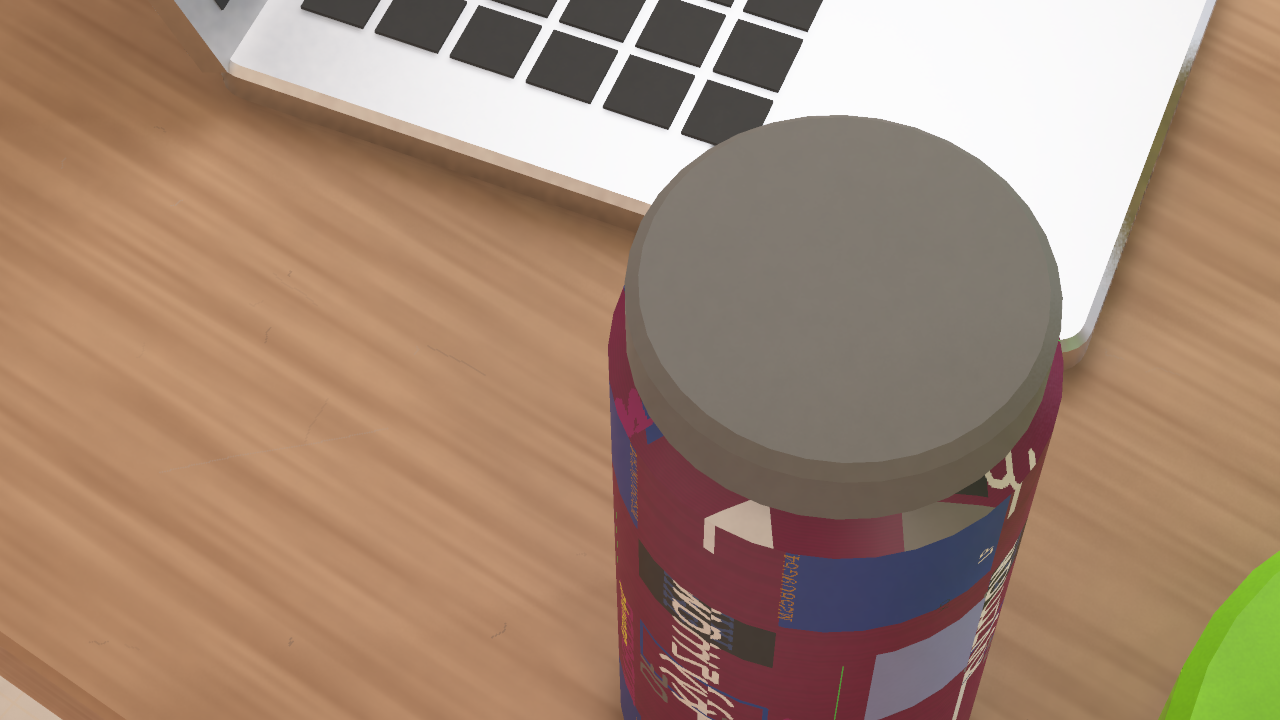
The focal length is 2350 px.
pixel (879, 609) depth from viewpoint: 35.4 cm
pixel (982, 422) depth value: 32.7 cm
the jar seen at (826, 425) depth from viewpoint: 32.6 cm
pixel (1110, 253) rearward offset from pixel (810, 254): 16.6 cm
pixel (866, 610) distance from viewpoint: 35.3 cm
